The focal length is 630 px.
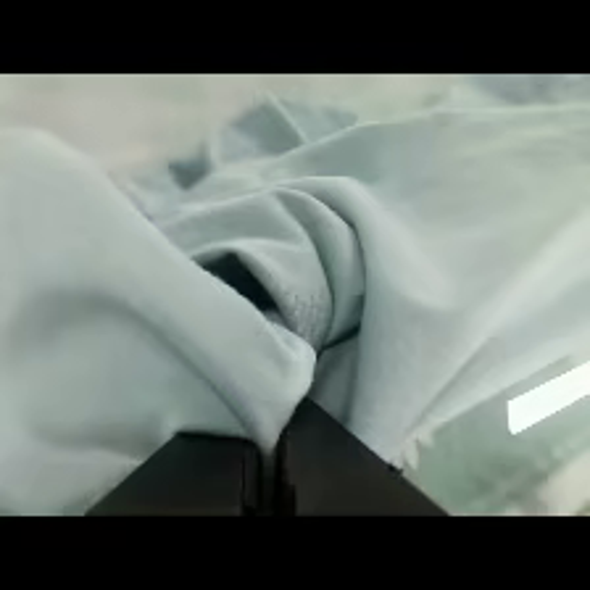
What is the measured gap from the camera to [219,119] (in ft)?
1.11

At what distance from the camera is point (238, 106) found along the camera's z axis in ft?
1.14

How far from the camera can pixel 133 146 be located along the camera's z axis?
1.000ft

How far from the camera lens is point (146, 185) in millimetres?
309

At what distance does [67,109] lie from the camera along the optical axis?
28.4 centimetres

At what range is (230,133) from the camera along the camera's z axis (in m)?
0.34

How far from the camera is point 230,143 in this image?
1.126 feet

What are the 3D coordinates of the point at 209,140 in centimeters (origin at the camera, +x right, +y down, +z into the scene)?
(-3.5, -8.7, 33.4)

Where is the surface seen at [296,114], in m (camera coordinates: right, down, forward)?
(0.013, -0.114, 0.376)

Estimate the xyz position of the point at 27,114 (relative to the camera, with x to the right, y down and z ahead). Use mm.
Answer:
(-106, -82, 272)

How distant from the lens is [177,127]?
0.32 m

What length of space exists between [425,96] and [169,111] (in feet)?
0.73

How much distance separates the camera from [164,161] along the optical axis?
1.039ft
